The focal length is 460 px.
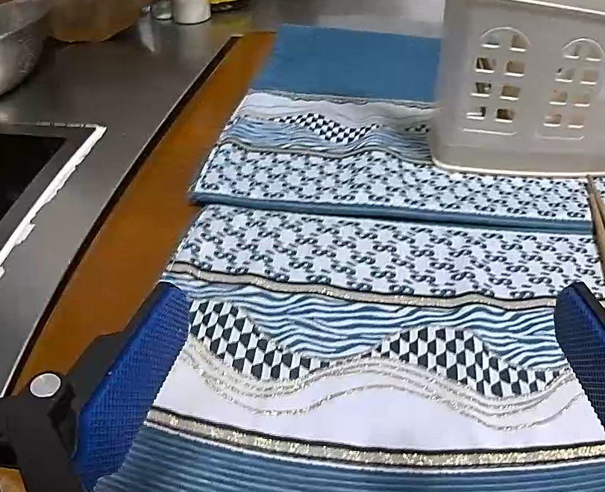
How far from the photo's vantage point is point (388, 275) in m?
0.277

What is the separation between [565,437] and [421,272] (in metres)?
0.133

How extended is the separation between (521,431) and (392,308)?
0.331 ft

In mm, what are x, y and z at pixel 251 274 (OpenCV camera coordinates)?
(-31, 18, 281)

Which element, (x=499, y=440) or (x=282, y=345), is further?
(x=282, y=345)

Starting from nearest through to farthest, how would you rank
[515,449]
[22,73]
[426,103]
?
[515,449] < [426,103] < [22,73]

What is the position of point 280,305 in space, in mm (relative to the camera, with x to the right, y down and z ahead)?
(-13, 34, 264)

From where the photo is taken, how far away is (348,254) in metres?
0.290

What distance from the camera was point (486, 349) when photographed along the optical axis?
0.764 ft

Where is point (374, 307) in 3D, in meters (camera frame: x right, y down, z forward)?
(0.041, 0.036, 0.261)

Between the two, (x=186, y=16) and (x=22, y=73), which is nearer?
(x=22, y=73)

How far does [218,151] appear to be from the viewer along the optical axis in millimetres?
364

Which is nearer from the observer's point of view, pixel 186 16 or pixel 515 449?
pixel 515 449

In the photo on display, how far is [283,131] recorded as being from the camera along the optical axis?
0.393 meters

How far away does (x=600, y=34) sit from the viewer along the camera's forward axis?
0.802ft

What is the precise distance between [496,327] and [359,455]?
0.106 m

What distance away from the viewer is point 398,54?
49.8 cm

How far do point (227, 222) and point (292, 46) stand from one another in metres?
0.304

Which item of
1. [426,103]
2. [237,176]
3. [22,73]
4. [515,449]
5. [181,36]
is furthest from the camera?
[181,36]

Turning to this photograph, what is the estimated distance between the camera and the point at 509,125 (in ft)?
1.018

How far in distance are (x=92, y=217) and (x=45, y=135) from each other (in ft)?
0.551

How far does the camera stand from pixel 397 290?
0.269 m

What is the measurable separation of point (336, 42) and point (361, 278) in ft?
1.175
